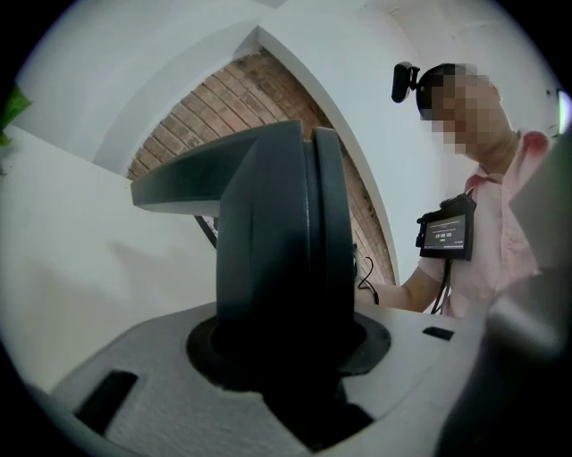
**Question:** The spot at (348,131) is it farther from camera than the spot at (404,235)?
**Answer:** No.

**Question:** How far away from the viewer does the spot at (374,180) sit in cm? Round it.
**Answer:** 63

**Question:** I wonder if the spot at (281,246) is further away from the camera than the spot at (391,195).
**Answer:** No.

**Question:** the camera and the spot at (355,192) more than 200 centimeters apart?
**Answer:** No.

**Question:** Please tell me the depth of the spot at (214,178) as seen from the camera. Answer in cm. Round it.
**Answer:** 8

